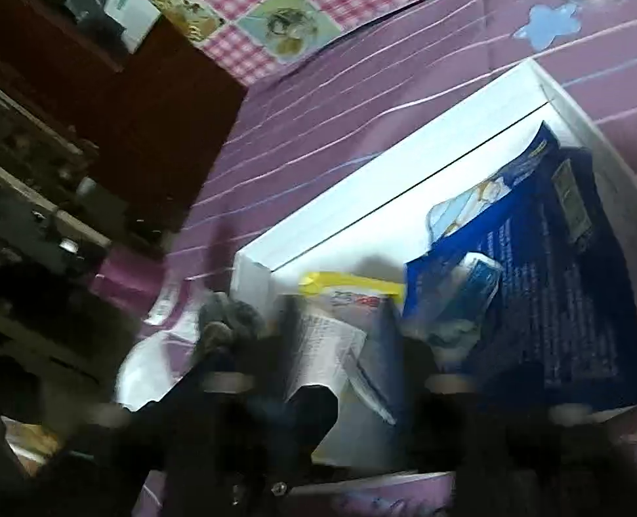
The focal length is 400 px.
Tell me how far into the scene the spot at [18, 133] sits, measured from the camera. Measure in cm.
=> 211.3 centimeters.
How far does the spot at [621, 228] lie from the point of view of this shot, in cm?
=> 15.2 centimeters.
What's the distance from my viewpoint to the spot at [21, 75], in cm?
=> 85.9 centimeters.
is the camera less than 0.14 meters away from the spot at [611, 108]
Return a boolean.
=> False
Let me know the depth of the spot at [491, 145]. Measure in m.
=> 0.238 meters.
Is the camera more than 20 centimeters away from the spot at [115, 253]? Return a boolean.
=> True
